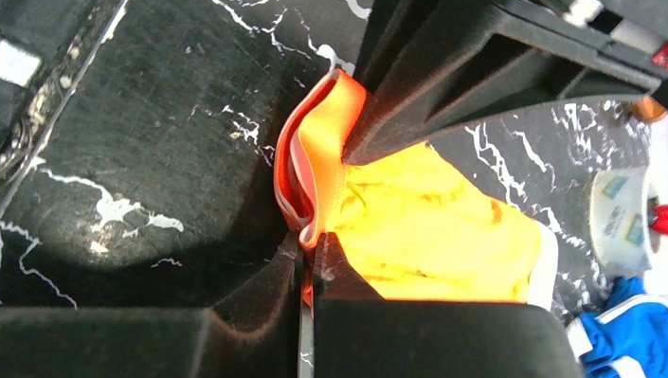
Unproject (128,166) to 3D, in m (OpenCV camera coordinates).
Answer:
(-0.062, -0.007, 0.123)

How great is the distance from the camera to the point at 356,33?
0.195 meters

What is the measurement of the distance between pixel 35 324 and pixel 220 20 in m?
0.135

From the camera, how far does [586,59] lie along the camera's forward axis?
129 millimetres

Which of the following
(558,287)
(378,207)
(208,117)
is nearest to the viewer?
(208,117)

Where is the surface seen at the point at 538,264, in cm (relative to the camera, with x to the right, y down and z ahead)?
(12.6, 4.7, 25.1)

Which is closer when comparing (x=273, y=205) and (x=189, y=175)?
(x=189, y=175)

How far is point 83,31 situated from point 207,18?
41mm

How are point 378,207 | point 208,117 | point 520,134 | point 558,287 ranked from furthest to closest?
point 558,287
point 520,134
point 378,207
point 208,117

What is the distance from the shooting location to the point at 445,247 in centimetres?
20.1

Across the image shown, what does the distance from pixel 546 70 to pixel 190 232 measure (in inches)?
5.46

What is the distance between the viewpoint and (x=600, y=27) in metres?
0.125

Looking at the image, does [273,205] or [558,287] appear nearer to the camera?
[273,205]

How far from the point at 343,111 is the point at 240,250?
0.207 feet

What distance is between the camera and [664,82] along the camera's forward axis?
0.606ft

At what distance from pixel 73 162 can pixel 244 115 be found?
58 millimetres

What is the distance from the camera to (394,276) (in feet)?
0.598

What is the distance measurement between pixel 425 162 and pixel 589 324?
0.894 ft

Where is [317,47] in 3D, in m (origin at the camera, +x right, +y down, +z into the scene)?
(-0.007, -0.061, 0.177)

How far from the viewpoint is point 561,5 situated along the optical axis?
100mm

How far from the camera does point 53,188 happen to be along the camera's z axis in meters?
0.109

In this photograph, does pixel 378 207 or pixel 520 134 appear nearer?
pixel 378 207

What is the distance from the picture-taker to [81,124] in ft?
0.377
